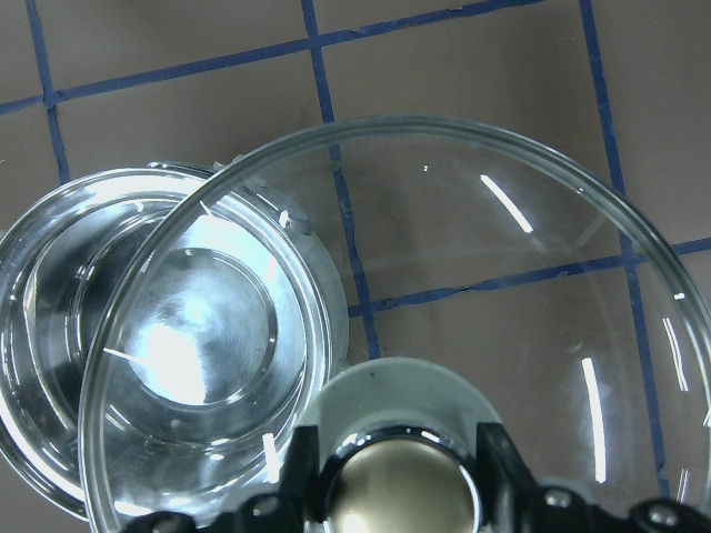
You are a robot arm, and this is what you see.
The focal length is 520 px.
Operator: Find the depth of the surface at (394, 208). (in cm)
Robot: 44.6 centimetres.
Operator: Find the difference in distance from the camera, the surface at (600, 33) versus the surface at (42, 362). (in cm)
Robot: 6.9 centimetres.
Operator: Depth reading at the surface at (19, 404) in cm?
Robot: 35.2 centimetres.
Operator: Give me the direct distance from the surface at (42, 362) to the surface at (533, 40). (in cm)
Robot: 46.8 centimetres.
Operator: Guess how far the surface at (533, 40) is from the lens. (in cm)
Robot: 44.5 centimetres.
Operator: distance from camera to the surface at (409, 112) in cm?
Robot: 45.1 centimetres.
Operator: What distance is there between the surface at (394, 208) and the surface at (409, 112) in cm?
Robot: 8.5 centimetres.
